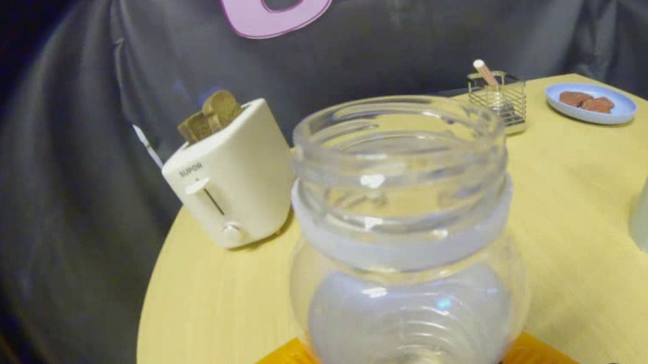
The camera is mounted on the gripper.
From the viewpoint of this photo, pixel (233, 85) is six hundred fifty-seven millimetres away.
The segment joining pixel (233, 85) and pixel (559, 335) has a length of seven hundred ninety-one millimetres.
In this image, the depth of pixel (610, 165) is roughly two hundred forty-three millimetres.
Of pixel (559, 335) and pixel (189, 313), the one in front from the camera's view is pixel (559, 335).
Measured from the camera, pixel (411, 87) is six hundred seventy-two millimetres away.
